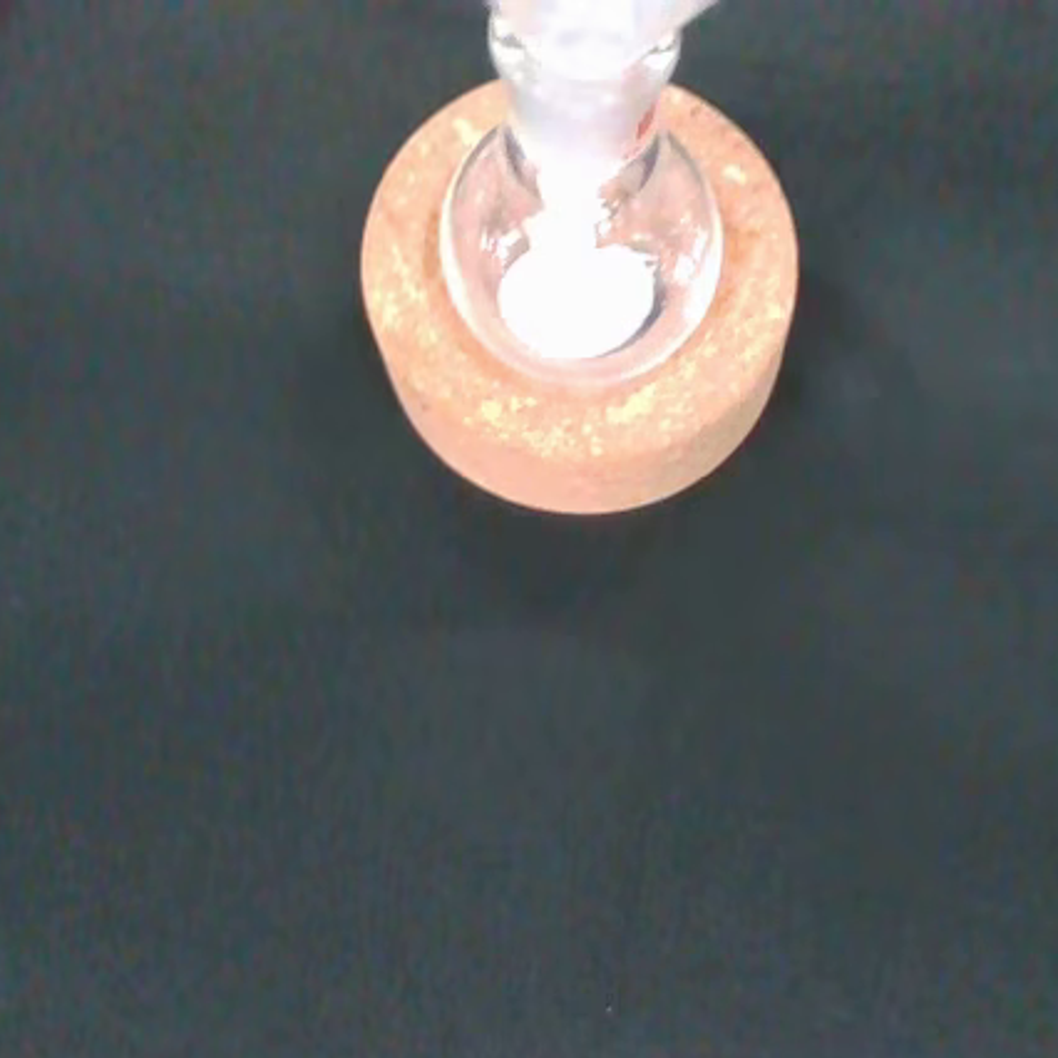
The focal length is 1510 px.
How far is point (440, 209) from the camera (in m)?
0.271
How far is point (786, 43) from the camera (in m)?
0.319
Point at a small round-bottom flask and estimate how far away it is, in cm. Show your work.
Location: (579, 234)
Endpoints: (449, 190), (719, 220)
Size in pixels = √((719 − 449)² + (220 − 190)²) = 272 px
Physical size ≈ 4.8 cm
Distance = focal length × physical size ÷ size in pixels = 1510 × 4.8 ÷ 272 = 26.6 cm
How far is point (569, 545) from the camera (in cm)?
28.9
